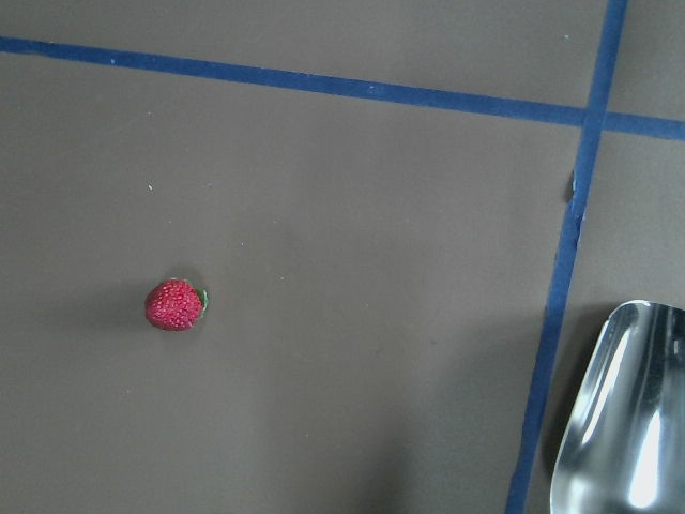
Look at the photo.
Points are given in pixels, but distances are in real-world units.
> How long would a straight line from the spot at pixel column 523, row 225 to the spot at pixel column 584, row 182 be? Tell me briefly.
I get 3.9 centimetres.
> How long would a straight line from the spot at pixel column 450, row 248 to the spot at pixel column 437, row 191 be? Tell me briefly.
I get 3.4 centimetres.
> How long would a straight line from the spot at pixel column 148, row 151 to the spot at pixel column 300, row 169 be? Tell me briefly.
I get 9.8 centimetres.
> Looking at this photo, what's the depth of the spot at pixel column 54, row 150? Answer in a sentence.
The spot at pixel column 54, row 150 sits about 31.8 centimetres away.
